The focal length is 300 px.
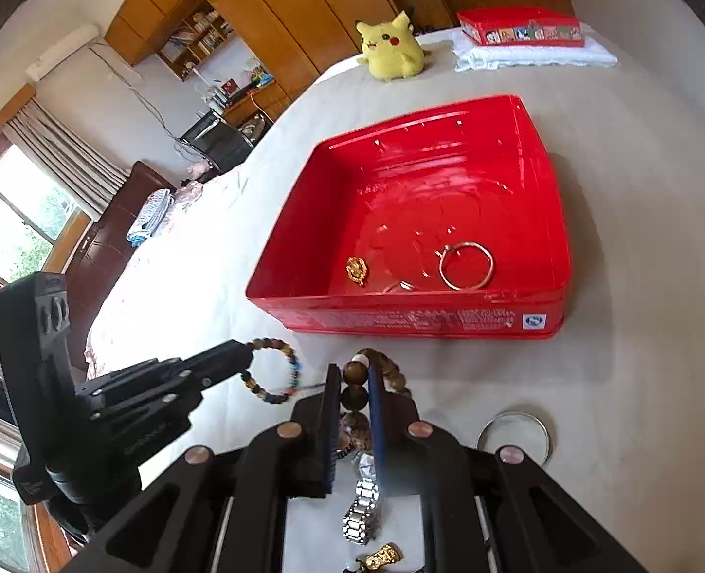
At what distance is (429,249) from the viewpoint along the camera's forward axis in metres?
0.263

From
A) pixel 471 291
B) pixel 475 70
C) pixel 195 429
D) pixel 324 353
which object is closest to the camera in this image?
pixel 471 291

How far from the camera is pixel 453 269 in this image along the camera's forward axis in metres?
0.240

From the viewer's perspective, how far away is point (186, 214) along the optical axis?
1.861 m

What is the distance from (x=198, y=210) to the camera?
173.0 centimetres

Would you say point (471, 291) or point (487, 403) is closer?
point (471, 291)

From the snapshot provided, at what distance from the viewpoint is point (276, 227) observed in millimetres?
288

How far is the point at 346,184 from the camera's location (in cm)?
37.9

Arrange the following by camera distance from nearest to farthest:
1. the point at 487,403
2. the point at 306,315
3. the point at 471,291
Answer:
the point at 471,291 → the point at 487,403 → the point at 306,315

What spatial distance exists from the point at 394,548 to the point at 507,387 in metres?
0.136

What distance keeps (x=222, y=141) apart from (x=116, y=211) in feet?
3.517

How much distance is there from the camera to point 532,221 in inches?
8.76

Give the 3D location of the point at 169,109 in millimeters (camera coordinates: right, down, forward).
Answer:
(-1844, -1815, 2209)

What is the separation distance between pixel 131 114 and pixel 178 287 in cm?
278.7

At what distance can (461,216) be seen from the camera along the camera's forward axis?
0.867 feet

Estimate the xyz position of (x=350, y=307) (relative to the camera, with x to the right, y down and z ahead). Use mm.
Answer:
(-2, 14, 203)

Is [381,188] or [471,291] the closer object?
[471,291]

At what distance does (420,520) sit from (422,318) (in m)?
0.138

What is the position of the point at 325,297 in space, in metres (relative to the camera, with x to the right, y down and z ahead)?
(-0.018, 0.007, 0.200)

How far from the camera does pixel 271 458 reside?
0.063 metres

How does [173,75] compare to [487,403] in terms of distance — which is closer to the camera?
[487,403]

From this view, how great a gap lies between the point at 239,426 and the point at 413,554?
203 mm

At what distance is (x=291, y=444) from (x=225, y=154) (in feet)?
8.653
